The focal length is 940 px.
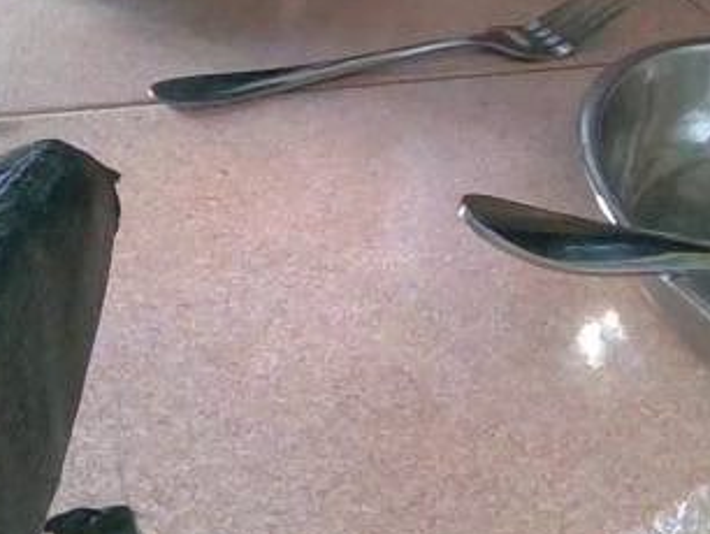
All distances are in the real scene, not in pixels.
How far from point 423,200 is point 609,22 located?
146 mm

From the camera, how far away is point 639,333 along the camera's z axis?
22.0 cm

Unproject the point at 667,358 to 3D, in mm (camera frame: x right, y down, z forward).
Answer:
(72, 21, 214)

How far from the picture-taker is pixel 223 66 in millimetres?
295

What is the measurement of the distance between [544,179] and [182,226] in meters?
0.10

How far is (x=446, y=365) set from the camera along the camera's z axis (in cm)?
20.7

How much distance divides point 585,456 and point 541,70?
16.2cm

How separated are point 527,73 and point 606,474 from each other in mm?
163

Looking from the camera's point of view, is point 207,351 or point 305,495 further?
point 207,351

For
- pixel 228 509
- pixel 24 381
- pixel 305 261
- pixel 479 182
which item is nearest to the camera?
pixel 24 381

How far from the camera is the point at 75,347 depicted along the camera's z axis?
0.09 metres

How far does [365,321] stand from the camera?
0.707 feet

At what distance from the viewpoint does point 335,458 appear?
0.613 ft

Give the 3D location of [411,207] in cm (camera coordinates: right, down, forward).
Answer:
(1.5, -1.6, 24.8)

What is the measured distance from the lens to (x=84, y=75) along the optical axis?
0.28m

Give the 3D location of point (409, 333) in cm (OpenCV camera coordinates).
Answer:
(1.3, 1.4, 21.3)

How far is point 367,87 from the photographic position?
294 mm

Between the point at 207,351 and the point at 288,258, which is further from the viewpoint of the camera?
the point at 288,258

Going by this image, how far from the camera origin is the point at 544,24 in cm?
33.7

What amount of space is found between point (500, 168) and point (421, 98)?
42mm

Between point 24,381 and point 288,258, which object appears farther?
point 288,258

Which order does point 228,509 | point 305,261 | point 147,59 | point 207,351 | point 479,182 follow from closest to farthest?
point 228,509, point 207,351, point 305,261, point 479,182, point 147,59

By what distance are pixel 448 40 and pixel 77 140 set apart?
133mm
